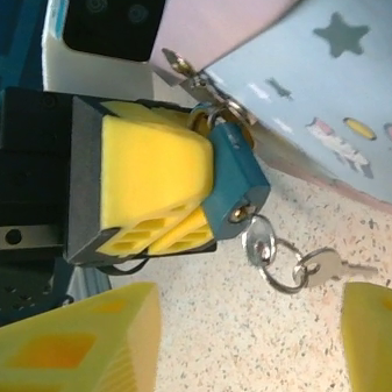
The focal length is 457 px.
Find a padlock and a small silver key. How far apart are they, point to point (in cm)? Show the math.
Padlock: at (240, 170), depth ≈ 12.3 cm
Small silver key: at (256, 242), depth ≈ 12.3 cm
Gap in the image plane ≈ 2.0 cm
Depth gap = 12.3 - 12.3 = 0.0 cm
Straight-line distance = √(gap in the image plane² + depth gap²) = √(2.0² + 0.0²) = 2.0 cm
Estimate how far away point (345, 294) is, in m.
0.088
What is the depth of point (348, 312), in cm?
8.7
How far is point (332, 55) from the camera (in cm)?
6.7
